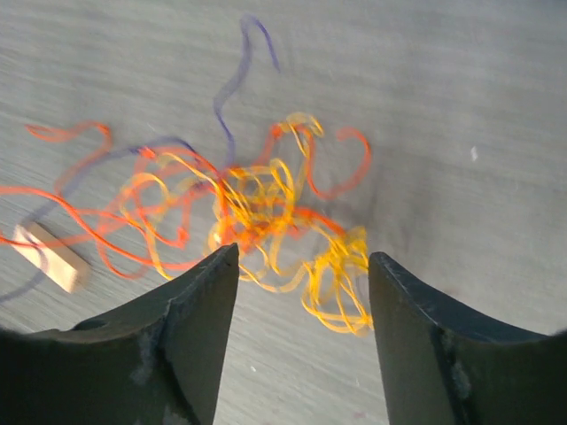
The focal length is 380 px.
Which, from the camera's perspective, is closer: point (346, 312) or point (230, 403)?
point (346, 312)

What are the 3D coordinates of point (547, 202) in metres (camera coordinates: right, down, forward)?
(0.135, -0.005, 0.186)

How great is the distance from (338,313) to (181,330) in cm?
17.2

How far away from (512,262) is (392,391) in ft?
0.431

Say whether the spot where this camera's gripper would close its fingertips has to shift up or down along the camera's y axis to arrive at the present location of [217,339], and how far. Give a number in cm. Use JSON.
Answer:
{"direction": "down", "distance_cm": 2.1}

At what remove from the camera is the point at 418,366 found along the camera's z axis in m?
0.080

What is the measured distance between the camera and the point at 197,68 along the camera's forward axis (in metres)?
0.266

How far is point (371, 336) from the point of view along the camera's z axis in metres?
0.236

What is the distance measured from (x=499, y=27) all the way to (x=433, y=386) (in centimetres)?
19.0

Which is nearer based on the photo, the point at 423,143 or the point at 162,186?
the point at 423,143

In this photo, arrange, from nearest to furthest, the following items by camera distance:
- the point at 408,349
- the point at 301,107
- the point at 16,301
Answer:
the point at 408,349 < the point at 301,107 < the point at 16,301

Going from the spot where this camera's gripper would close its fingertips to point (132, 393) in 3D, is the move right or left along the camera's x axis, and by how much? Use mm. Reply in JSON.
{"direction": "left", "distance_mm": 32}

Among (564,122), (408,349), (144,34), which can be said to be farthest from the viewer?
(144,34)

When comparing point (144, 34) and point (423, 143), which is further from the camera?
point (144, 34)

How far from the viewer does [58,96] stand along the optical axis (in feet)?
1.072

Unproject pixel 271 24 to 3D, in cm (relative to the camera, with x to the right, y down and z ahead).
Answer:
(-0.7, -11.7, 23.9)

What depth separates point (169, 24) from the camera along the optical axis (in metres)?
0.271

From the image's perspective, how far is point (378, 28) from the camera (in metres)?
0.211

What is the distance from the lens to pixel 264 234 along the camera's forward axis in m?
0.257

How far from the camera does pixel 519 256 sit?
19.4 centimetres

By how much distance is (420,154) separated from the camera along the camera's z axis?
21.0 centimetres

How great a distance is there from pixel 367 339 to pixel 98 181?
242 millimetres

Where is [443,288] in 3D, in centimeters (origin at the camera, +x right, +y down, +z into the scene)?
(9.2, 4.4, 21.3)

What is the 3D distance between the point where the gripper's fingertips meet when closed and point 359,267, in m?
0.095

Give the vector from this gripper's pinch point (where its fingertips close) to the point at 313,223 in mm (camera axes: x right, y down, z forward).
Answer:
(12, -10, 94)

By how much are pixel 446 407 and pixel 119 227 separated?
0.299 m

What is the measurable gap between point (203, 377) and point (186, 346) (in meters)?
0.020
